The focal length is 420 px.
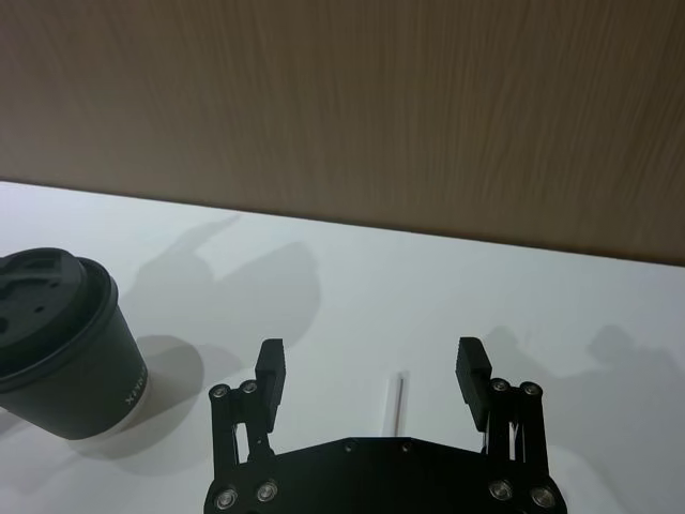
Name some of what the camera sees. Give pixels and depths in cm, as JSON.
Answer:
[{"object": "straw", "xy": [396, 402], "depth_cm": 27.6}]

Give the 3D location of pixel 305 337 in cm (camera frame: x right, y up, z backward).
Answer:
(-2.9, -6.1, -31.8)

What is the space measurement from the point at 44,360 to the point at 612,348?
0.35 metres

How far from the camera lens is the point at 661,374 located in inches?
10.88

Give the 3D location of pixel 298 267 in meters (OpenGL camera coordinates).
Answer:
(-0.041, -0.009, -0.374)

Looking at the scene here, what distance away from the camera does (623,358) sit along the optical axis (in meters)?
0.29

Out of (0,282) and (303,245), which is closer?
(0,282)

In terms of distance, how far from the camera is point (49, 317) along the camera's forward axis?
207 millimetres

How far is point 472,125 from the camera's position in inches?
12.41

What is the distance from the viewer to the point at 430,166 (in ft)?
1.15

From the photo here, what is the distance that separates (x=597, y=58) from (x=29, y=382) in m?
0.37

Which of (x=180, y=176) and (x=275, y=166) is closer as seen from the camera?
(x=275, y=166)

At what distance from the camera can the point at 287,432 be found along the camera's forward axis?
0.871 ft

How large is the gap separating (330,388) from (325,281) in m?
0.10

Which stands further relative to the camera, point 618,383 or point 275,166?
point 275,166

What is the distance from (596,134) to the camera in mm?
292

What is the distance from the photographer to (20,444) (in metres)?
0.27

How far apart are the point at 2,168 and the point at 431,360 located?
1.909ft
